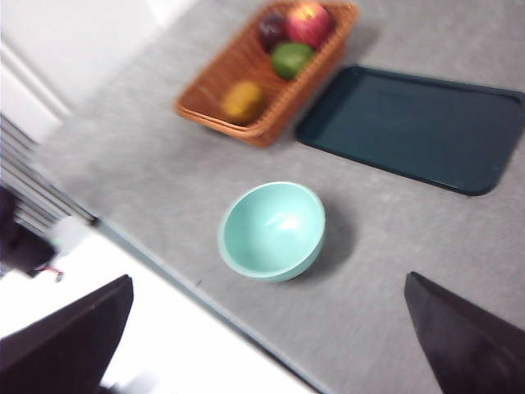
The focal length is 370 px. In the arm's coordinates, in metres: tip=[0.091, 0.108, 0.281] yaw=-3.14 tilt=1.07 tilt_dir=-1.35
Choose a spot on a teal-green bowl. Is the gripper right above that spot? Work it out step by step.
Teal-green bowl: pixel (272, 229)
Going straight down, the gripper lands: below the picture
Error right in the picture: about -0.092 m
Error up in the picture: about 0.190 m
Picture right, in the arm's axes = (cos(yaw), sin(yaw)) = (cos(-3.14), sin(-3.14)) = (-1.000, -0.002)
Picture up, in the arm's axes = (-sin(yaw), cos(yaw)) = (0.002, -1.000)
Move = error right * picture right + error up * picture up = -0.092 * (-1.000, -0.002) + 0.190 * (0.002, -1.000) = (0.092, -0.190) m
Target = tip + move = (0.091, 0.108) + (0.092, -0.190) = (0.183, -0.082) m
Length of the move = sqrt(0.092^2 + (-0.190)^2) = 0.211 m
Lined up (within 0.02 m)? 0.211 >= 0.02, so no
